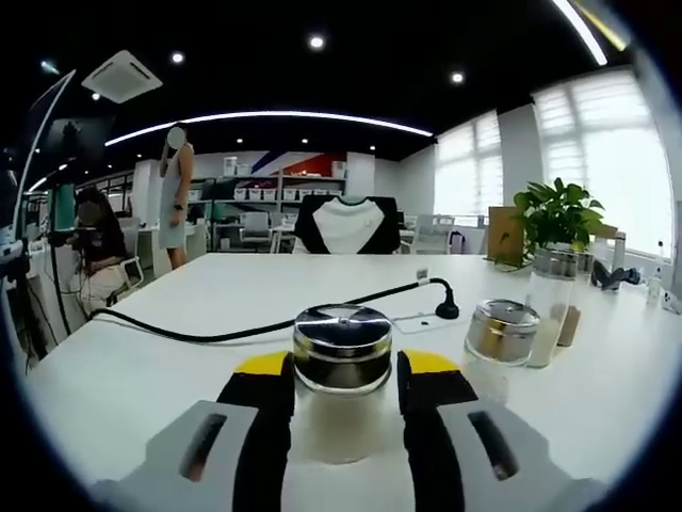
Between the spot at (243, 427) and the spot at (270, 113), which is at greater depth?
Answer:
The spot at (270, 113).
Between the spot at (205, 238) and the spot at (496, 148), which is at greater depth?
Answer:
The spot at (205, 238).
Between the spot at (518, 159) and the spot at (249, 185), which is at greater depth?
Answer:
The spot at (249, 185).
